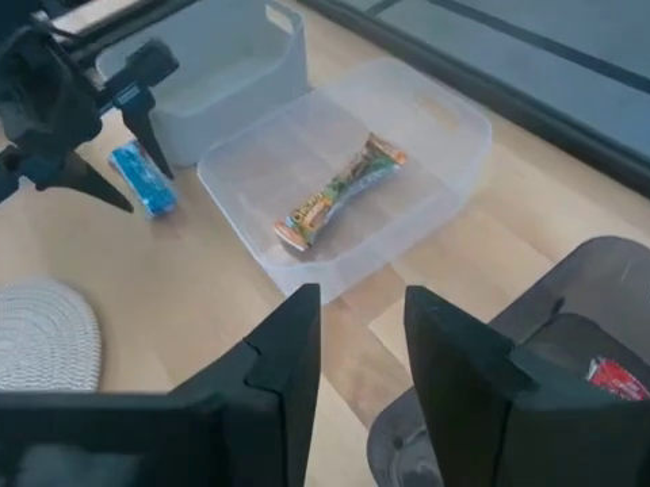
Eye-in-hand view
Where is the dark bin at (643, 311) left-right relative to the gripper fingers, and how far? A rough figure will do. right 191 mm
What's the approach distance from the fingertips to the dark bin at (643, 311)? A rough figure will do. about 141 mm
